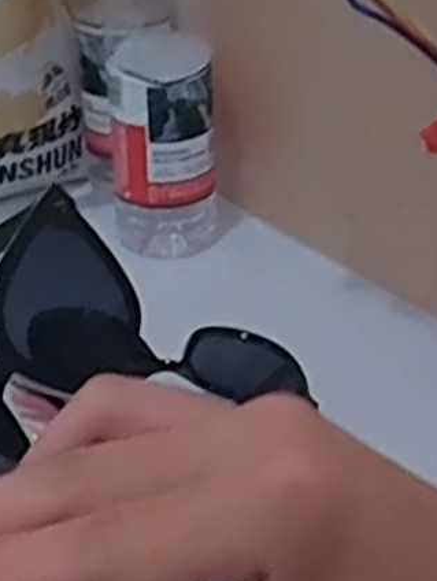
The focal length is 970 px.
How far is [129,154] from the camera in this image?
1.893ft

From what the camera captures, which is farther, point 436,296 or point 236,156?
point 236,156

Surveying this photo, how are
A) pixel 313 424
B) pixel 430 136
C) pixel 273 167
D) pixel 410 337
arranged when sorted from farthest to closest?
pixel 273 167
pixel 410 337
pixel 430 136
pixel 313 424

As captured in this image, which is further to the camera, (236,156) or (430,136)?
(236,156)

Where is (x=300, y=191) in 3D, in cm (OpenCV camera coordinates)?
(5.1, -6.1, 59.2)

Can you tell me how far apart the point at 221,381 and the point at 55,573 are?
10.25 inches

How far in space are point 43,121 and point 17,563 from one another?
1.521 feet

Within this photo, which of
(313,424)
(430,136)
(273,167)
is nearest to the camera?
(313,424)

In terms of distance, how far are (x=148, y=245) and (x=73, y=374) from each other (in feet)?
0.520

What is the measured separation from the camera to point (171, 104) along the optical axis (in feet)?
1.822

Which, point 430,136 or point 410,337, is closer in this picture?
point 430,136

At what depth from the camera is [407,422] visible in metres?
0.515

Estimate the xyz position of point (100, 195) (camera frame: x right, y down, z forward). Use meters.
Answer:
(-0.082, -0.067, 0.682)

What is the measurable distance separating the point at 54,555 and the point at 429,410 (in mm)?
321

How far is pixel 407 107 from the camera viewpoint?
18.78 inches

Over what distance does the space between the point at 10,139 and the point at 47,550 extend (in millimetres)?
452

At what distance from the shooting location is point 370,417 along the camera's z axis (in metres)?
0.527

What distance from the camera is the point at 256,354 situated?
0.447m

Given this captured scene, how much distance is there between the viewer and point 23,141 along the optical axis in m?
0.644

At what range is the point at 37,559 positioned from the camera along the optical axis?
223 millimetres

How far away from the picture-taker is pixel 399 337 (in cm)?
53.4

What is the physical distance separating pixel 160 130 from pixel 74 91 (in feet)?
0.401

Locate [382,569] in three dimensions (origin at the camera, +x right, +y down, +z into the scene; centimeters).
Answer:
(3.7, 6.3, 22.1)
